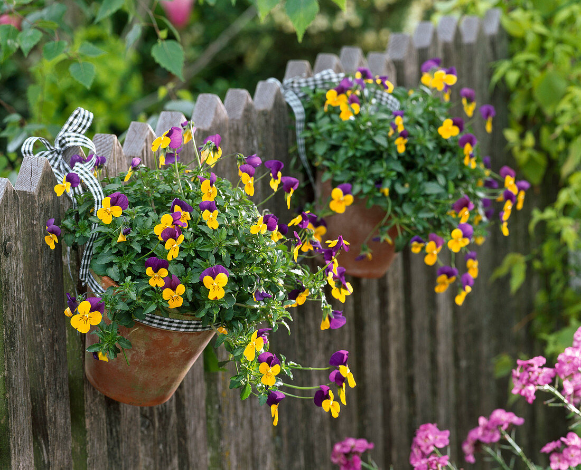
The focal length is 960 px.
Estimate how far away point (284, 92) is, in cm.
122.8
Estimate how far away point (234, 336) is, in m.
0.92
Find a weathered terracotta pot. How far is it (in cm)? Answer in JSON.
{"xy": [145, 363], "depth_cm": 95.0}
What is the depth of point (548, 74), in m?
1.54
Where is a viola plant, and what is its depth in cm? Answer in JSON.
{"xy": [205, 263], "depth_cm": 90.0}
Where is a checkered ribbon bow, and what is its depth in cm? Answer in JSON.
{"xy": [96, 189], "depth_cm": 94.2}
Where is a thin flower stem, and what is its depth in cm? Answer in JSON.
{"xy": [300, 387], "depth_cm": 102.7}
